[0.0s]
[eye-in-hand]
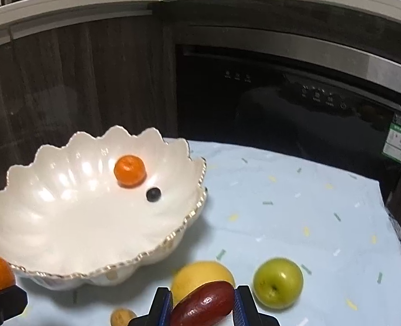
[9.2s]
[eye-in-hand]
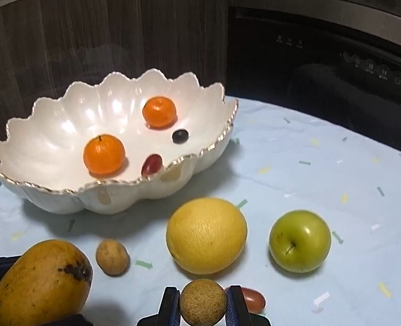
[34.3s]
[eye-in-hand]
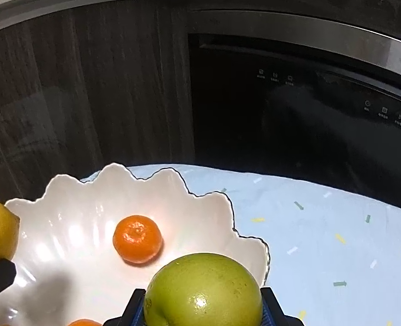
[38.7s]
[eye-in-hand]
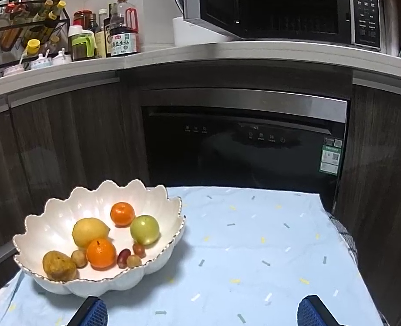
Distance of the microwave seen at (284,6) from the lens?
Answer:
I'd estimate 70.2 cm.
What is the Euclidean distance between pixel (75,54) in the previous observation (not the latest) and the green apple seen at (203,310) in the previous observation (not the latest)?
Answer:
45.6 cm
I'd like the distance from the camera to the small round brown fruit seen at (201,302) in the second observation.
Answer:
Somewhere near 9.9 cm.
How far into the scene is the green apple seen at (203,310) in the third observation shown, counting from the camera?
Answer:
About 7.6 cm from the camera.
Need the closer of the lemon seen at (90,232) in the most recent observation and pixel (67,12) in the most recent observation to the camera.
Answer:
The lemon seen at (90,232) in the most recent observation is closer.
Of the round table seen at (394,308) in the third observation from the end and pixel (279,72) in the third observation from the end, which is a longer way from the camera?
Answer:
That's pixel (279,72) in the third observation from the end.
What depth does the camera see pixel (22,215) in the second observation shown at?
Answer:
About 24.1 cm from the camera.
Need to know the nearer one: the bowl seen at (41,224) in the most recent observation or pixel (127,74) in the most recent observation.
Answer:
The bowl seen at (41,224) in the most recent observation sits closer.
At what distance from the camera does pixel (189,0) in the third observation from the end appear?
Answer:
59.3 cm or so.
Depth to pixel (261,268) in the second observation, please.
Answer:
It's 19.1 cm away.
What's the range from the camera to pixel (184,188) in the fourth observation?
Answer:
Around 62.2 cm.
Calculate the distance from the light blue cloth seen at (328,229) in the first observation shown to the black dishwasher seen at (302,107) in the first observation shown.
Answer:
It comes to 28.2 cm.
